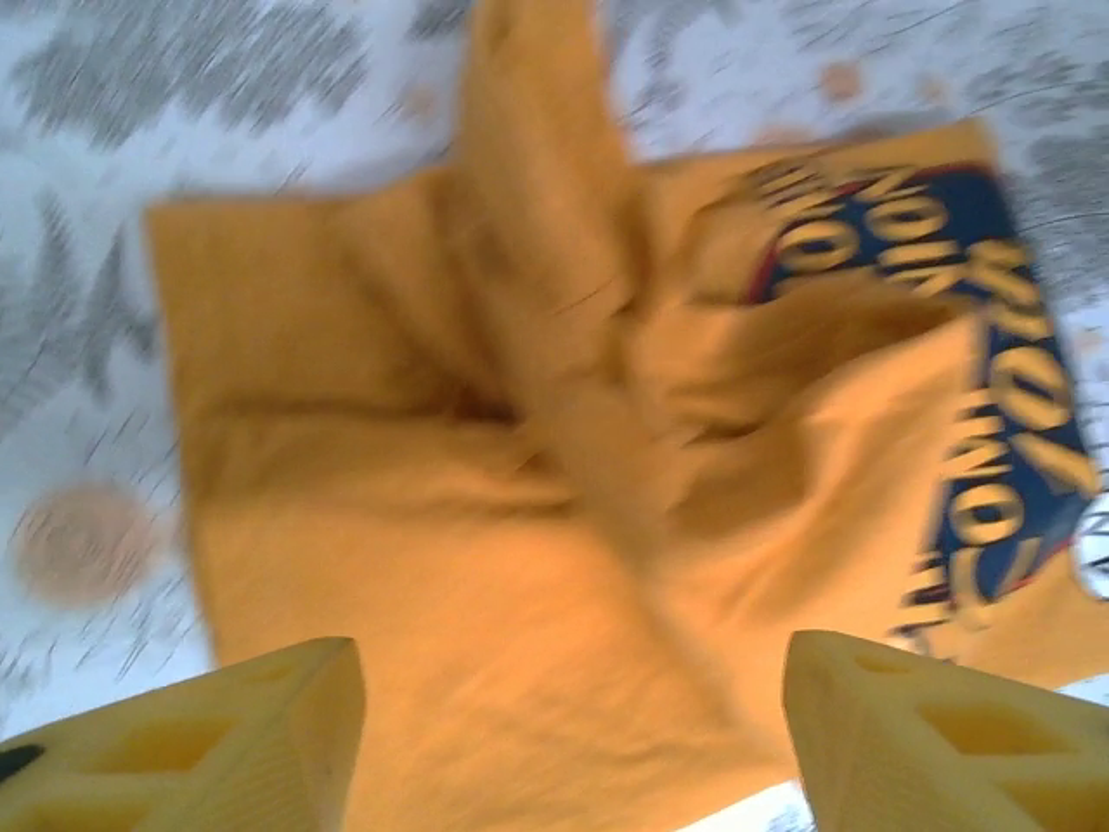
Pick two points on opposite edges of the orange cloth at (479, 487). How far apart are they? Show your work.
Physical size ≈ 23.5 cm
Endpoints: (219, 652), (833, 264)
Size in pixels = √((833 - 219)² + (652 - 264)²) = 726 px
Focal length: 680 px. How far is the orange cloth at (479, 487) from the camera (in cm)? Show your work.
Depth = focal length · physical size / size in pixels = 680 · 23.5 / 726 = 22.0 cm
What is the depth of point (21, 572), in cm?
20.5
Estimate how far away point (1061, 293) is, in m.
0.291
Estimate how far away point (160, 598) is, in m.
0.210
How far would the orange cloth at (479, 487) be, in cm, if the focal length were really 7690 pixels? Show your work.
Depth = focal length · physical size / size in pixels = 7690 · 23.5 / 726 = 248.9 cm
